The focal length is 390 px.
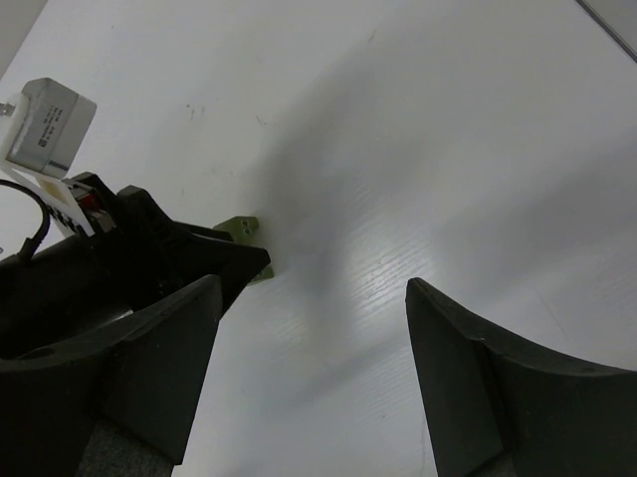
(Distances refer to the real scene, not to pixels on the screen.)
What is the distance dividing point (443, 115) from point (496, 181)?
2.45 inches

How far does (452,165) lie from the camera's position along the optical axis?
0.941ft

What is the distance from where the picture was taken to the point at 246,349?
0.37 metres

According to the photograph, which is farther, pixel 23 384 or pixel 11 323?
pixel 11 323

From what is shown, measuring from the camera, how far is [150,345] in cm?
9.2

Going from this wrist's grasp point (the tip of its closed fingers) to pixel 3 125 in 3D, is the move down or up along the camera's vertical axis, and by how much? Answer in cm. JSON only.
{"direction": "up", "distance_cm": 6.8}

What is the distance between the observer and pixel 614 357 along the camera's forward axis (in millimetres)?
246

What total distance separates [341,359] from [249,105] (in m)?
0.24

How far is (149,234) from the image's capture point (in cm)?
21.0

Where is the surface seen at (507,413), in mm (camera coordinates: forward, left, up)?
(66, -31, -30)

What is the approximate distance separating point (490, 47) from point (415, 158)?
0.301 ft

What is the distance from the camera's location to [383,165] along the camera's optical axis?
31.0 centimetres

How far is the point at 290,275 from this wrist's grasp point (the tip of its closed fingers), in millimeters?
204

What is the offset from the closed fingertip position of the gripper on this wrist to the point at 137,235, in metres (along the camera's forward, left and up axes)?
(0.062, 0.097, 0.019)

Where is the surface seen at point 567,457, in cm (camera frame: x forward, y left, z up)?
(5.5, -3.4, -3.2)

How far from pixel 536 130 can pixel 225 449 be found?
0.40 m

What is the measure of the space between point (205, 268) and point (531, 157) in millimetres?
231

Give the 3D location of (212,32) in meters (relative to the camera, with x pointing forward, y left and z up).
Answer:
(0.385, 0.114, 0.202)

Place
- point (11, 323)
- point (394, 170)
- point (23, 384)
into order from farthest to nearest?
point (394, 170)
point (11, 323)
point (23, 384)

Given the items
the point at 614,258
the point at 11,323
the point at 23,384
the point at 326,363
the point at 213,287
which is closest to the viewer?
the point at 23,384

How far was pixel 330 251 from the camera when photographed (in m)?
0.33

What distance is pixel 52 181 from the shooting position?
0.610ft

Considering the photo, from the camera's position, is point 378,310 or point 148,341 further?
point 378,310

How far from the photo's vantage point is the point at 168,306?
0.354 feet

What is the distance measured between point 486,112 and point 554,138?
0.05 meters

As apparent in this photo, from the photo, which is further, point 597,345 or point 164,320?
point 597,345

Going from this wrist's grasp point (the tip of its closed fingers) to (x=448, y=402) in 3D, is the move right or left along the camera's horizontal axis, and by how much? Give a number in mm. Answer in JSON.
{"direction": "right", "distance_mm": 36}
